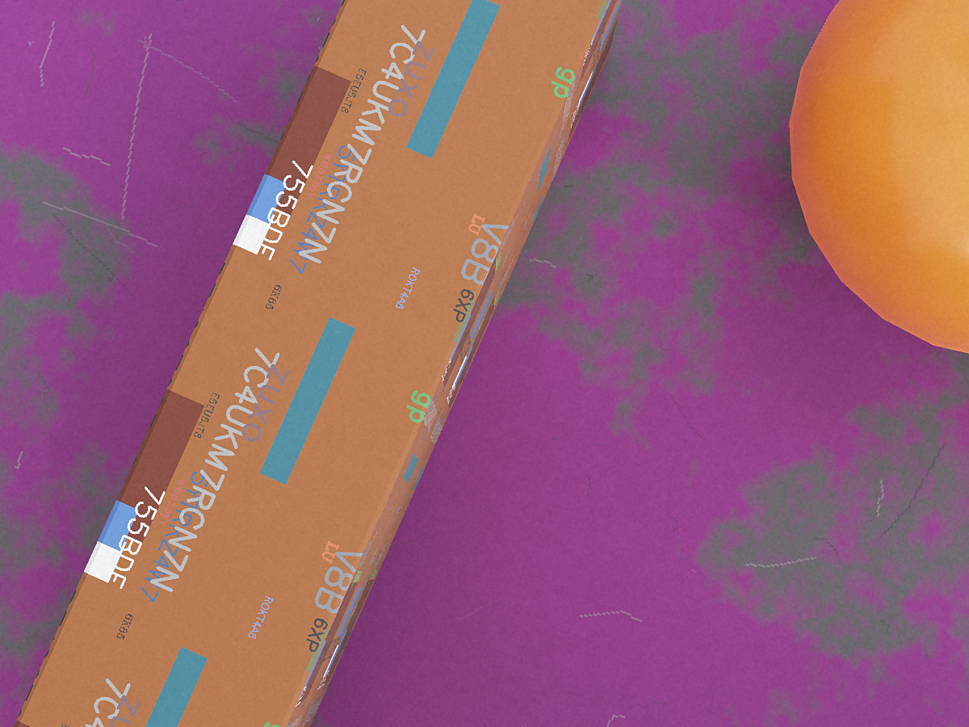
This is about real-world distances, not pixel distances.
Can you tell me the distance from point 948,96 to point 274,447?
12.7cm

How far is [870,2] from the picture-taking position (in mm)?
411

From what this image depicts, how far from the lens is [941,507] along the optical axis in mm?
459

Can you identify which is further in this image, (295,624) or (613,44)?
(613,44)

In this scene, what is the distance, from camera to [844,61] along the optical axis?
0.410m

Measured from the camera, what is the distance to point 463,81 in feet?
1.235

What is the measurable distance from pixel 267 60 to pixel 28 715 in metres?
0.154

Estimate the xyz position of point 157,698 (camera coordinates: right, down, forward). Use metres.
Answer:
(-0.051, 0.052, 0.368)

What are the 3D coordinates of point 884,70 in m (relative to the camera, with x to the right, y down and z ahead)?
(0.068, -0.050, 0.402)

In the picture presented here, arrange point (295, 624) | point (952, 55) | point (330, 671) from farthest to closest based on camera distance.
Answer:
point (330, 671) > point (952, 55) > point (295, 624)

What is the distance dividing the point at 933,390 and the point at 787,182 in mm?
50

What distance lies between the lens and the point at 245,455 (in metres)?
0.371

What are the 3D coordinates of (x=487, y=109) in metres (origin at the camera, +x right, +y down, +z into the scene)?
(0.000, -0.041, 0.376)

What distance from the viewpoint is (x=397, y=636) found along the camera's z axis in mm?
457

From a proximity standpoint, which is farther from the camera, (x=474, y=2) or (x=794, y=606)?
(x=794, y=606)

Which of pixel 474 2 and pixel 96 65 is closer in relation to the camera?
pixel 474 2

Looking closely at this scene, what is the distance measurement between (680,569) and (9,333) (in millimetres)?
139

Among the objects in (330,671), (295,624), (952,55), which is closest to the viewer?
(295,624)

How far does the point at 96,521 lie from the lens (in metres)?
0.459

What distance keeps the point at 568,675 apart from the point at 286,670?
0.329ft

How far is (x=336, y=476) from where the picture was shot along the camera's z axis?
0.371 m

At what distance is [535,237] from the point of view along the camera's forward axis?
464mm
